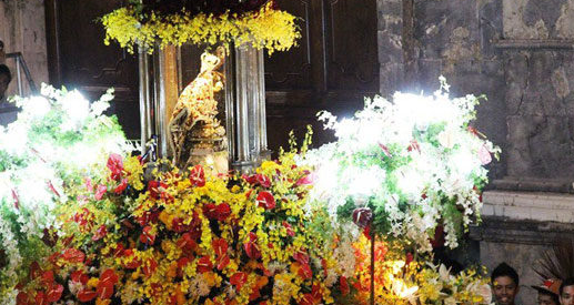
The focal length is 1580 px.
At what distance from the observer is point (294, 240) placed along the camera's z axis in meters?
8.86

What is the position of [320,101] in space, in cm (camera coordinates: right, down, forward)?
(28, -44, 1348)

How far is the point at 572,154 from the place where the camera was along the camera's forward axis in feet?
36.1

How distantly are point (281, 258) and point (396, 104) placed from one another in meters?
1.17

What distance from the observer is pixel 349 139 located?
8.99 metres

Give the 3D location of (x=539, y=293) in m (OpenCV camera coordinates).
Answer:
(1.58, 0.89, 9.89)

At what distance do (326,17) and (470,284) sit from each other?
4.82 m

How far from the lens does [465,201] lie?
8937 mm

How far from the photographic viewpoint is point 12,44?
48.2 feet

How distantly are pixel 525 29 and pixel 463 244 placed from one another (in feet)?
7.44

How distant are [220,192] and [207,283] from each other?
22.0 inches

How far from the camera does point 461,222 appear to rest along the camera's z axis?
9296 mm

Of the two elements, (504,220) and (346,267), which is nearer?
(346,267)

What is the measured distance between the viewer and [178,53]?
10.6 m

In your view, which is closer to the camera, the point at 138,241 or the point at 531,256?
the point at 138,241

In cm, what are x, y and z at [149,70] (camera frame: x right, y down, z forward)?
(-93, -55, 1063)

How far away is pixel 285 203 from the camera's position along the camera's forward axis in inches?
352

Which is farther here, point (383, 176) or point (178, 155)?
point (178, 155)

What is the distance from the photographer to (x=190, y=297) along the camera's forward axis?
8726 millimetres

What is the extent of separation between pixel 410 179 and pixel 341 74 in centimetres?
469

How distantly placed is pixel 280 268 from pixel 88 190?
127cm
